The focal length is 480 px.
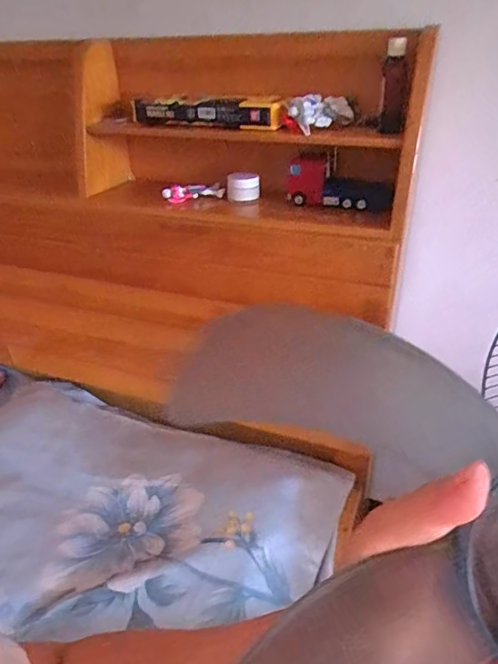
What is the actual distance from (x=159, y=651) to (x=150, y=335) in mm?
613

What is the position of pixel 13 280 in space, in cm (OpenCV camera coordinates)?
(-46.9, -10.4, 96.0)

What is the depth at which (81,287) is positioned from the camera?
2.883 ft

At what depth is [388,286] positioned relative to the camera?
0.656m

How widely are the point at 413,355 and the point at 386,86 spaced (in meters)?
0.393

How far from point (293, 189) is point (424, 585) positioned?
632mm

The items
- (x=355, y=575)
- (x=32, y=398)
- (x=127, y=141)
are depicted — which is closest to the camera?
(x=355, y=575)

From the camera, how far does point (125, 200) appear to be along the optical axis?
851 millimetres

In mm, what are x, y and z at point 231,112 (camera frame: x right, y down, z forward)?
(-26, -337, 737)

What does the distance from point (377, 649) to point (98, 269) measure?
2.463ft

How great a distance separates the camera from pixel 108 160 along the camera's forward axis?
3.031 ft

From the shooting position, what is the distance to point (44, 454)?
0.808 m

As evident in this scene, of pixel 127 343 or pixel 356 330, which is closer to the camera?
pixel 356 330

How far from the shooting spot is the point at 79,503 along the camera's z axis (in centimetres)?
73.4

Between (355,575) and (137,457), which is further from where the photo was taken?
(137,457)

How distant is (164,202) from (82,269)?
194mm

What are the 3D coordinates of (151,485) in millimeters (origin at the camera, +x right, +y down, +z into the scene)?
(-151, 237, 753)

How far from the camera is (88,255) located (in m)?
0.835

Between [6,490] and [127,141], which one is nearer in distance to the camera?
[6,490]

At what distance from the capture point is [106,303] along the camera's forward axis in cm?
86.7

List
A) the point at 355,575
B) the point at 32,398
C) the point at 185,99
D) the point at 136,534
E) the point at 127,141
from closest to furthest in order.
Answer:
1. the point at 355,575
2. the point at 136,534
3. the point at 185,99
4. the point at 127,141
5. the point at 32,398

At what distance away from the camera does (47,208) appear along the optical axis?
0.857m

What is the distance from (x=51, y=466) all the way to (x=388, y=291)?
1.946ft
